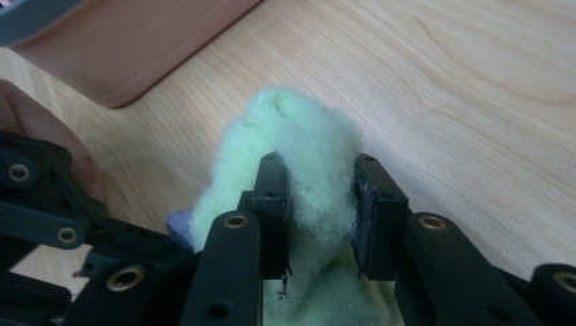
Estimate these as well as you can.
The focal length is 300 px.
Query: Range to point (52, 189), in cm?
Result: 8.9 centimetres
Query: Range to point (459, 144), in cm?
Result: 14.9 centimetres
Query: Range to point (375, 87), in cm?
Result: 17.7 centimetres
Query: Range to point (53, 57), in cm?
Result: 17.6 centimetres
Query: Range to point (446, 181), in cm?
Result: 14.3 centimetres
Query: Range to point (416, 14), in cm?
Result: 19.3 centimetres
